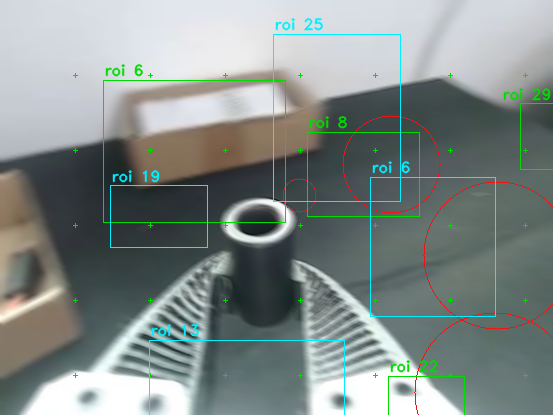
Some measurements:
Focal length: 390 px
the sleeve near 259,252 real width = 0.019 metres
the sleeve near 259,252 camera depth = 0.105 metres
